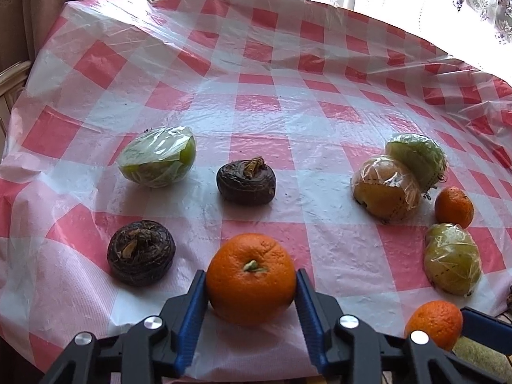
- Planning a pinch grasp on the orange located at (252, 280): how wide is it?
- 4.0 centimeters
- I need to know which of the red-and-white checked plastic cloth and the orange located at (252, 280) is farther from the camera.
- The red-and-white checked plastic cloth
